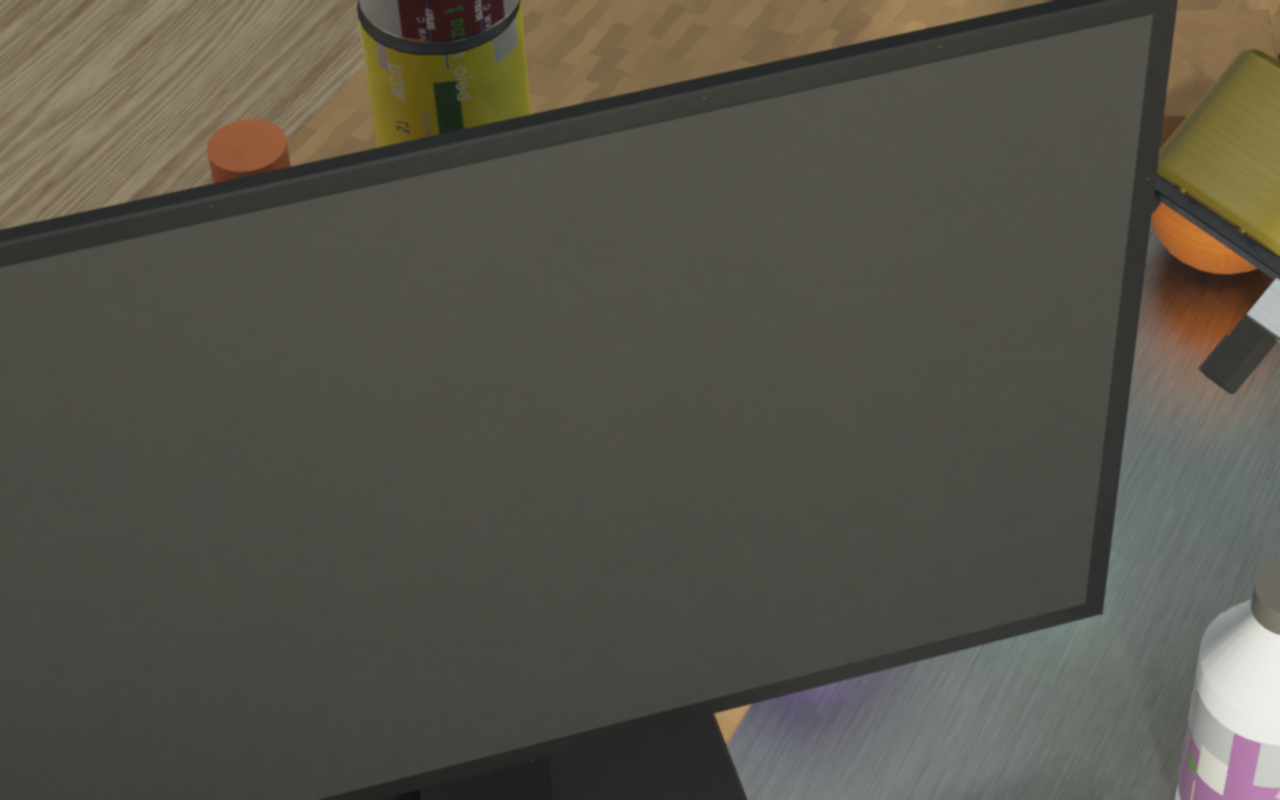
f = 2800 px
point column 901, row 567 depth (from camera):
112 cm
estimated depth of point column 1212, row 549:
130 cm
estimated depth of point column 1082, row 782:
121 cm
point column 53, row 600 distance to camera:
100 cm
